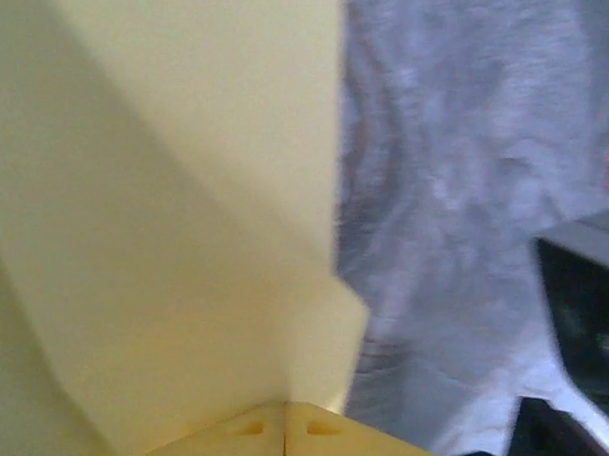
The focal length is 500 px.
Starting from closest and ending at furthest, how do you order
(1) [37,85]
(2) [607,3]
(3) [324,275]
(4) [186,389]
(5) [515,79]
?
1. (1) [37,85]
2. (4) [186,389]
3. (3) [324,275]
4. (5) [515,79]
5. (2) [607,3]

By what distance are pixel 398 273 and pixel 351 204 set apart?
2.9 centimetres

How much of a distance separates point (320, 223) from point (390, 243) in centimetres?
2.9

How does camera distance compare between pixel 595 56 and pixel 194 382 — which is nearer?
pixel 194 382

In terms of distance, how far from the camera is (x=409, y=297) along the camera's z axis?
0.449 ft

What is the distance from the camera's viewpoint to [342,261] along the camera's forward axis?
11.3 cm

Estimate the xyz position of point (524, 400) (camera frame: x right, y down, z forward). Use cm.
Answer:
(6.6, 5.2, 15.3)

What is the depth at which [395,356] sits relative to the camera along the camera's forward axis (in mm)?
139

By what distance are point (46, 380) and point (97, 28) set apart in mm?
49

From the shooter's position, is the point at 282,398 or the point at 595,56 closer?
the point at 282,398

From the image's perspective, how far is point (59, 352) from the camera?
0.07 metres

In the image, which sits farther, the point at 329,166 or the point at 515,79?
the point at 515,79

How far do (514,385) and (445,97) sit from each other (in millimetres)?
137

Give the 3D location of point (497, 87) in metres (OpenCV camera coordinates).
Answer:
(0.054, -0.040, 0.145)

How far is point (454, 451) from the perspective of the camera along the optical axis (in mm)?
182

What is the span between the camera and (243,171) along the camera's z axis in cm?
8.5

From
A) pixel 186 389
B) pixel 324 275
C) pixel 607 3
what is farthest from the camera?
pixel 607 3

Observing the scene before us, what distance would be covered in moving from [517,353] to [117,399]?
0.17 meters

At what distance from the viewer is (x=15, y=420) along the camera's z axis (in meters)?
0.07

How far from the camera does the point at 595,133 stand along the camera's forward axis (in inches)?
8.18

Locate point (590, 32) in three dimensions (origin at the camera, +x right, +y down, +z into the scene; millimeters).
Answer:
(100, -68, 182)

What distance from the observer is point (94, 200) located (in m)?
0.07
